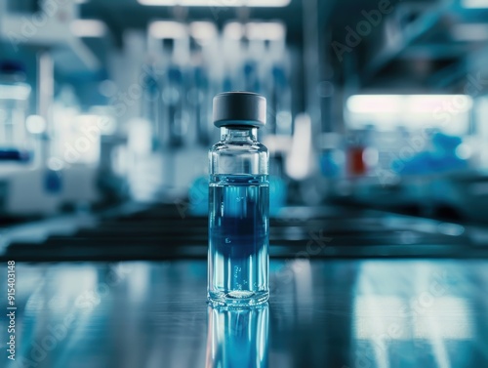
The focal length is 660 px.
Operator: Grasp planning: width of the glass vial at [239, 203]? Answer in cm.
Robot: 1.6cm
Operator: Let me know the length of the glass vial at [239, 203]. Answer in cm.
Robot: 5.8cm
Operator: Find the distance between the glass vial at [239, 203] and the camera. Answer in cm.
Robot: 18.1cm
